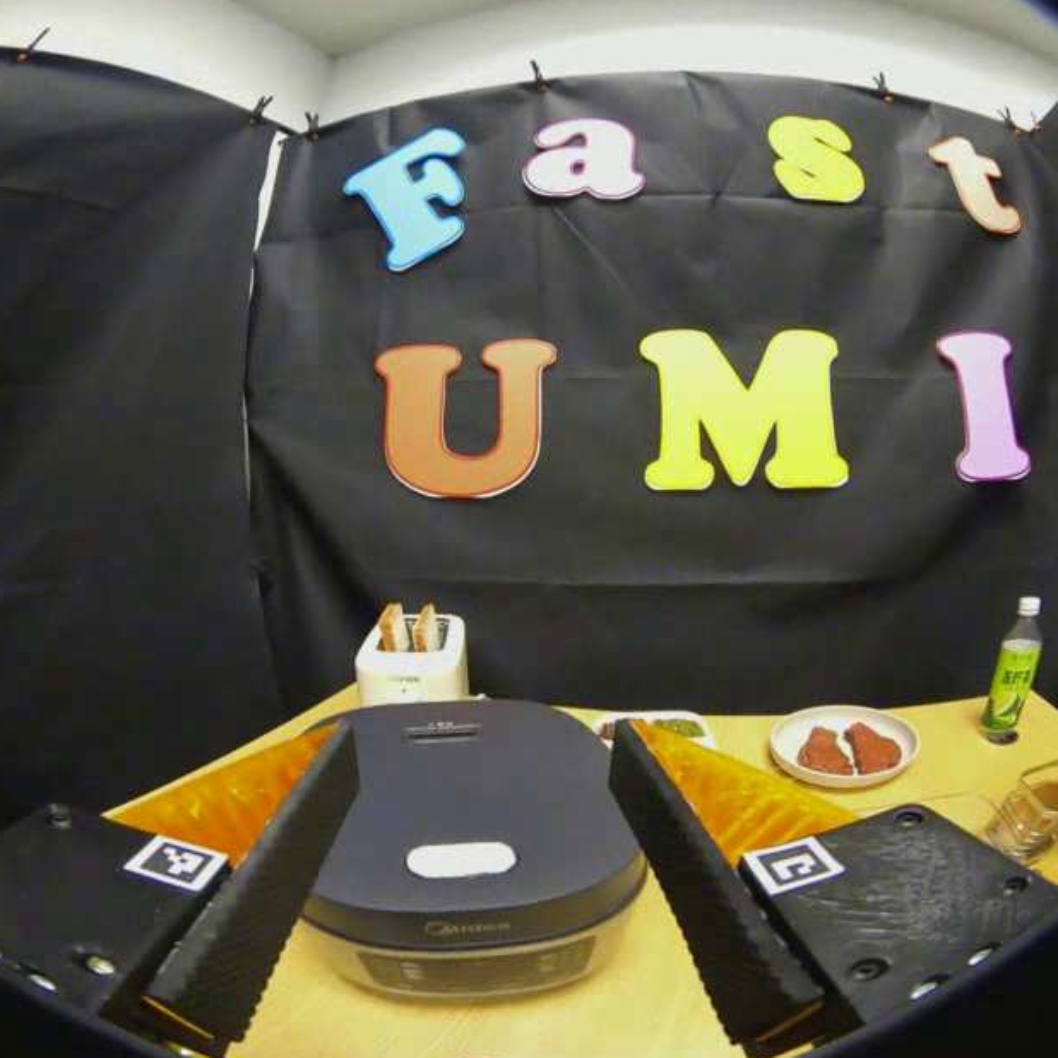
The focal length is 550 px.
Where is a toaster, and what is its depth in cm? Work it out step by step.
Position in the image: (413, 659)
Edge pixels: (355, 664), (465, 655)
Apparent size = sqrt((465 - 355)^2 + (664 - 655)^2) = 110 px
Real size ≈ 12.0 cm
Distance = focal length * real size / apparent size = 550 * 12.0 / 110 = 60.0 cm
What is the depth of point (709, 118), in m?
0.787
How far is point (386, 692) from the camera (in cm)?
54.5
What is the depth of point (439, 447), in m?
0.917
